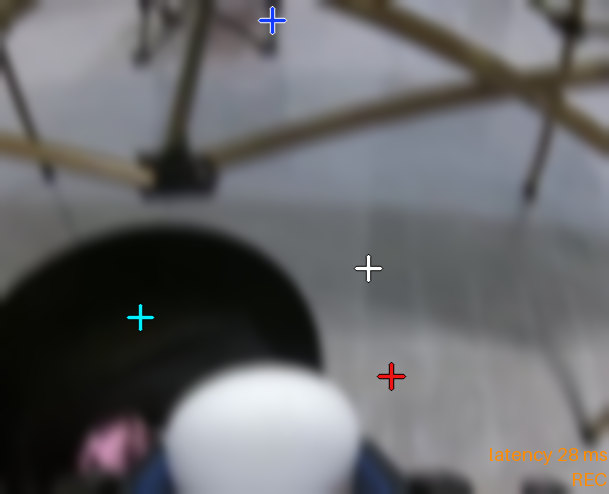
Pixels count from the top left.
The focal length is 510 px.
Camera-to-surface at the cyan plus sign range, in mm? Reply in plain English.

Looks like 378 mm.

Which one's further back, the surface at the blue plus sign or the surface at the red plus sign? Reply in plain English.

Looks like the surface at the blue plus sign.

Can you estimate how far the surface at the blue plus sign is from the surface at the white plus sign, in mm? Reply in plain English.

That's roughly 811 mm.

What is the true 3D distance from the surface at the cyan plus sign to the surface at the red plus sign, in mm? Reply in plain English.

Just about 302 mm.

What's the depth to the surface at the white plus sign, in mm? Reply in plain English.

Roughly 669 mm from the viewpoint.

